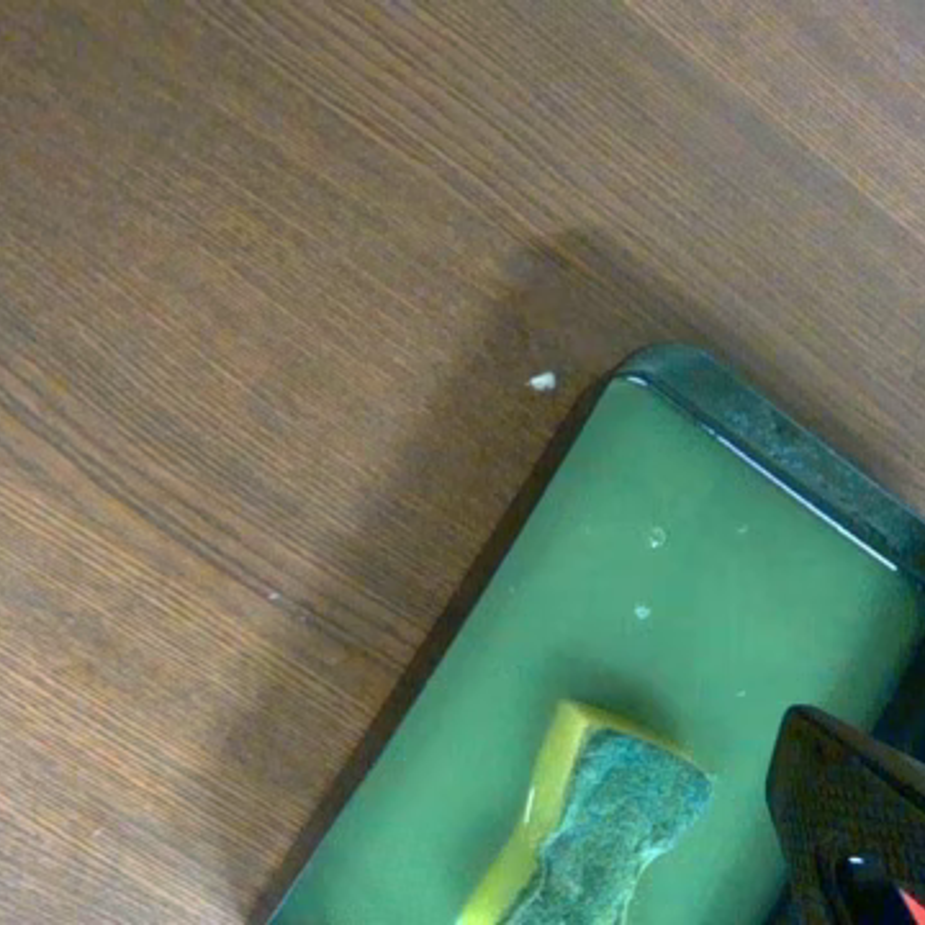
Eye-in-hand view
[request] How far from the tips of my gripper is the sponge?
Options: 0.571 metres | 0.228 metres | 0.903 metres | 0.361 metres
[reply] 0.228 metres
